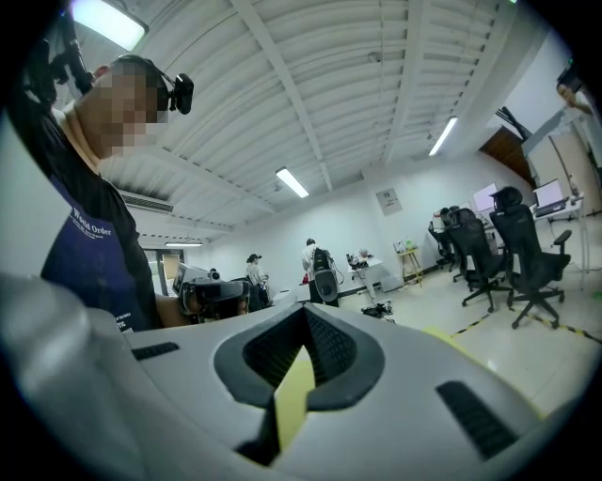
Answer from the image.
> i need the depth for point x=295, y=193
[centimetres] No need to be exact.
About 377 centimetres.
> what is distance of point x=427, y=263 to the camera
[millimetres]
About 2602 millimetres.
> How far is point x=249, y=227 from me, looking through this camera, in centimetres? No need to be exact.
About 443 centimetres.
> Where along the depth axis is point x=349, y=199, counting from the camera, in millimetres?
About 3407 millimetres.
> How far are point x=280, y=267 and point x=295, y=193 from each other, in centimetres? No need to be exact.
About 208 centimetres.
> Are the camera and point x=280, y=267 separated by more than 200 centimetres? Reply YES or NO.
YES.
